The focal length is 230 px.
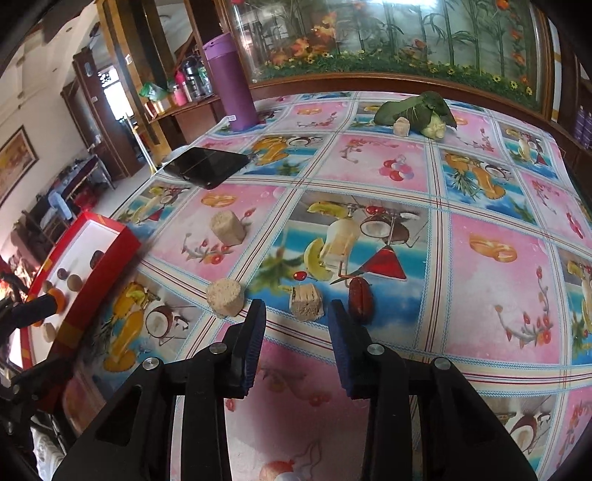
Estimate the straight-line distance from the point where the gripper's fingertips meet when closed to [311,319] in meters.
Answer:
0.02

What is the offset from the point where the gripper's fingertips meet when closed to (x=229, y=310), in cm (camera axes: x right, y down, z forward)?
(-4.5, 0.7, 1.8)

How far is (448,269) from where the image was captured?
0.14 m

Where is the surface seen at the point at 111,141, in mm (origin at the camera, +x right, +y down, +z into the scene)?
(-2801, -1626, 2360)

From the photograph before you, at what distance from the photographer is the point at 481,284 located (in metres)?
0.12

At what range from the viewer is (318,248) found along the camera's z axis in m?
0.18

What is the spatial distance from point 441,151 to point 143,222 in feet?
1.41

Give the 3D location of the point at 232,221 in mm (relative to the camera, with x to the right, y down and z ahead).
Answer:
(-52, -22, 187)

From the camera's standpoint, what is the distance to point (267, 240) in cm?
19.6

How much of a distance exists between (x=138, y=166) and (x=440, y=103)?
403.2 centimetres

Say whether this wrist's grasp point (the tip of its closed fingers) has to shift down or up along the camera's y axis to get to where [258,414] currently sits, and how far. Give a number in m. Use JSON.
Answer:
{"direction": "down", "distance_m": 0.061}

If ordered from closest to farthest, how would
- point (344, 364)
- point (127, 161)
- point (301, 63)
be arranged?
1. point (344, 364)
2. point (301, 63)
3. point (127, 161)

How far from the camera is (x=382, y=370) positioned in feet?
0.21

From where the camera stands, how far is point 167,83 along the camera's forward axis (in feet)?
4.63

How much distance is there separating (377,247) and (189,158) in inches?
13.34

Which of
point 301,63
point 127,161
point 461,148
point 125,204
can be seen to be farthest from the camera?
point 127,161

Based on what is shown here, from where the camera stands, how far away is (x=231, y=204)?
24.4cm

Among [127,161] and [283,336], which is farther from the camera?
[127,161]

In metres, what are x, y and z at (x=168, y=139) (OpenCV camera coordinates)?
(-1.172, -1.000, 1.715)

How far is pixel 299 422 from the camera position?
9.9cm

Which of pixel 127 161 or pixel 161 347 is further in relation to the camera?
pixel 127 161

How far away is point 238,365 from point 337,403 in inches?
2.76

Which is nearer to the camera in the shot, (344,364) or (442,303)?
(344,364)

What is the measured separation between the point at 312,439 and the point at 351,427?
22 millimetres

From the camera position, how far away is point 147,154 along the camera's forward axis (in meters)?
1.86

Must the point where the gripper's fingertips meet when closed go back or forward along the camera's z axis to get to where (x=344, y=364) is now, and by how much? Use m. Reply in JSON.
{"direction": "back", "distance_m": 0.054}

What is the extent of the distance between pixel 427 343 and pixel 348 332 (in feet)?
0.22
